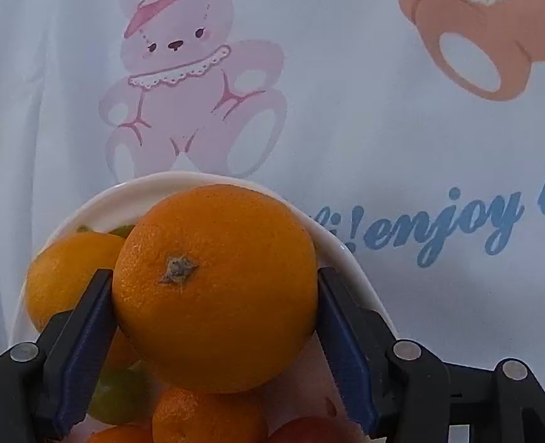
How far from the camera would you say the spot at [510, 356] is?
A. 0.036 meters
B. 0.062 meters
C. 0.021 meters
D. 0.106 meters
D. 0.106 meters

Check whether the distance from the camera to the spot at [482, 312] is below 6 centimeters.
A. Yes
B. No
B. No

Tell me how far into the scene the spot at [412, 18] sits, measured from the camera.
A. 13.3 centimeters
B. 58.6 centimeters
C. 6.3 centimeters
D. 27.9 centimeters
A. 13.3 centimeters

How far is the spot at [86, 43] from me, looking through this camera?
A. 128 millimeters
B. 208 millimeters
B. 208 millimeters

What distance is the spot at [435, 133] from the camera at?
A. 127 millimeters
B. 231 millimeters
A. 127 millimeters

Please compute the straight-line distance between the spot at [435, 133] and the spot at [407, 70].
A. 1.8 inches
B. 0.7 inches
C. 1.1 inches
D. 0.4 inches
C. 1.1 inches

